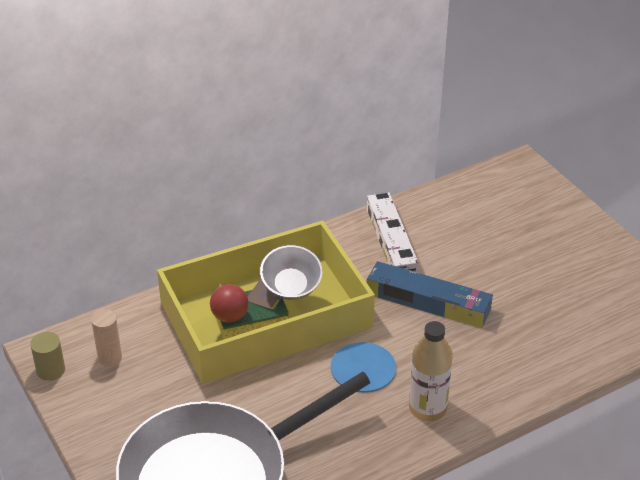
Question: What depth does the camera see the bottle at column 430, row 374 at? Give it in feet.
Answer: approx. 6.1 feet

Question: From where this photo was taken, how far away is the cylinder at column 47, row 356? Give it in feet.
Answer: approx. 6.4 feet

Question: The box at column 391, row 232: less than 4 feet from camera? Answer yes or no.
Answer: no

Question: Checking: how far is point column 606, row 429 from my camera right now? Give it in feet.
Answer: approx. 9.9 feet

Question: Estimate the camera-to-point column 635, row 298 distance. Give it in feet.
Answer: approx. 7.0 feet

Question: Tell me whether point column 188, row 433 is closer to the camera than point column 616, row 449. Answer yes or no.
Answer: yes

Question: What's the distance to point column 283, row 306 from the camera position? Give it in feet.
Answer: approx. 6.7 feet

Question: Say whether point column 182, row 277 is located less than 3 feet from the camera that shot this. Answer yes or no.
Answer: no

